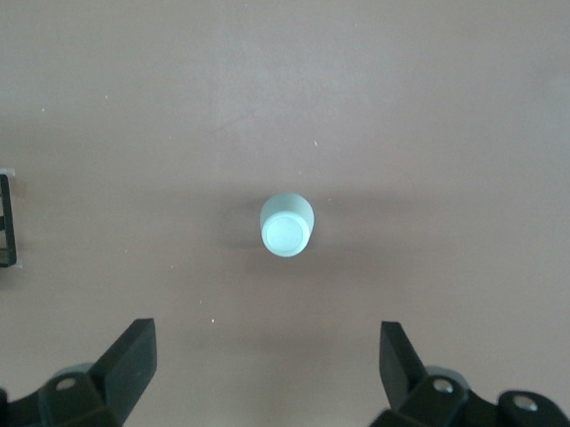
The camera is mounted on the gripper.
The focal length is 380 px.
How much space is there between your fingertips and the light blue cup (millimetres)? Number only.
286
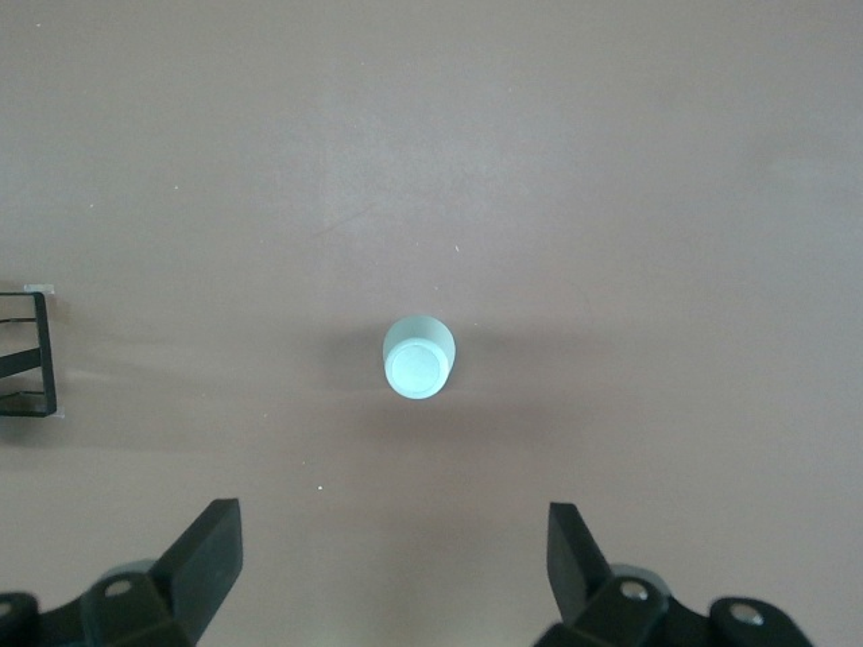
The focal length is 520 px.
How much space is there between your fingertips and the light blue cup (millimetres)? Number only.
298
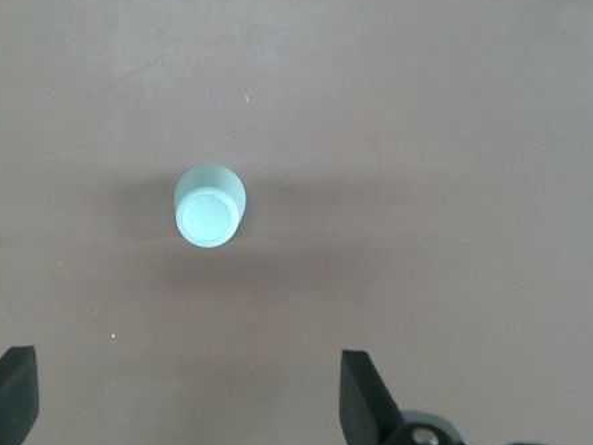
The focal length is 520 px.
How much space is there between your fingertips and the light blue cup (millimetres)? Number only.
297
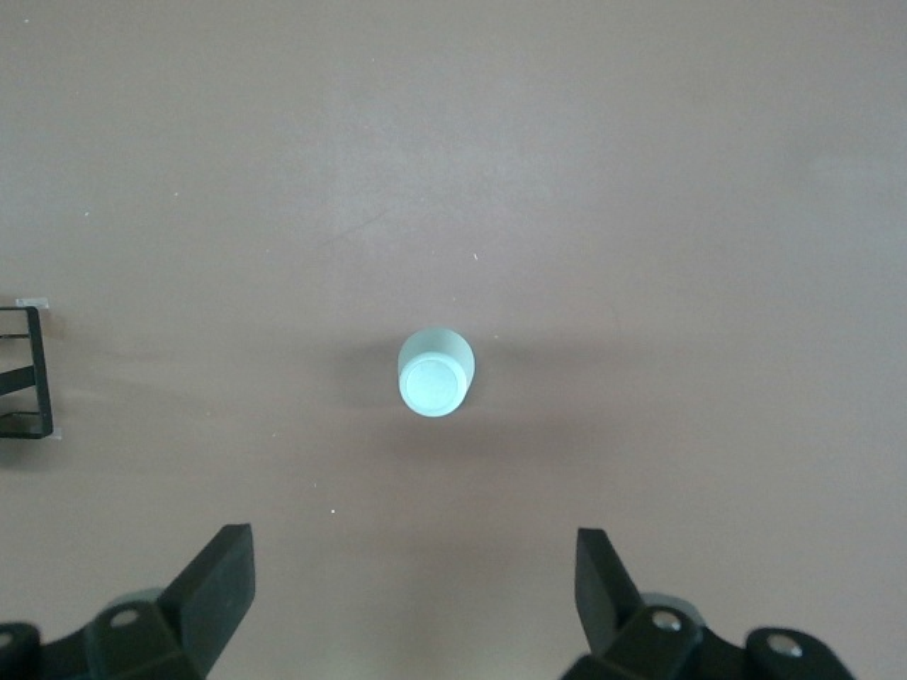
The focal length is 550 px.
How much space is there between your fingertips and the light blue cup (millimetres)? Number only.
293
